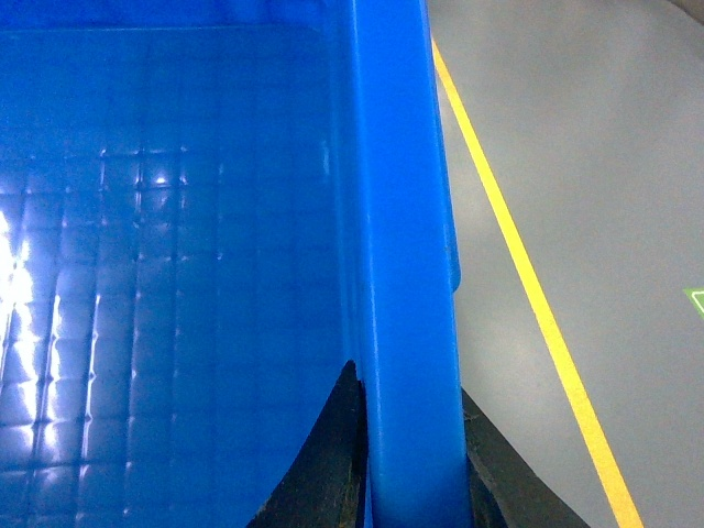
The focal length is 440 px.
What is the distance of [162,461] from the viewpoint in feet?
0.698

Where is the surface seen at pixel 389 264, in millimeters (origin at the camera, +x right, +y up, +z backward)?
(5, 2, -78)

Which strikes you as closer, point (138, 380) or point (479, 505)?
point (479, 505)

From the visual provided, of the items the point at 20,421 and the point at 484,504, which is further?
the point at 20,421

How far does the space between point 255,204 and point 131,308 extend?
0.284 feet

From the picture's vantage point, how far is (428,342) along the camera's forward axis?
0.250 ft

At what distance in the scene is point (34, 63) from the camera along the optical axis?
0.267 m

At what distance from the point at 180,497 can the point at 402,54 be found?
0.723 feet

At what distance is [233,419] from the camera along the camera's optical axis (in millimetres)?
221

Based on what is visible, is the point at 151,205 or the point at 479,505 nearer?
the point at 479,505

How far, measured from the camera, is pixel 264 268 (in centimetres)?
24.1

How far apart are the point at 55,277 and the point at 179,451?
11.9 centimetres

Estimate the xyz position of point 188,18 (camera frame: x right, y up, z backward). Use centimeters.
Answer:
(-10.8, 16.2, -27.7)

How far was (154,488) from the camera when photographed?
213 mm

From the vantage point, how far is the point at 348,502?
0.203 ft

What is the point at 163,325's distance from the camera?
0.755ft

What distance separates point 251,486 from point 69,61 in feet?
0.888

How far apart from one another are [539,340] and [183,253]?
125.1 centimetres

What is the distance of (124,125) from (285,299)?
0.467 ft

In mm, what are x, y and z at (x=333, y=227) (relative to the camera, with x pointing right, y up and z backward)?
(-15, 27, -253)

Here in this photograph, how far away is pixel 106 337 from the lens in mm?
230
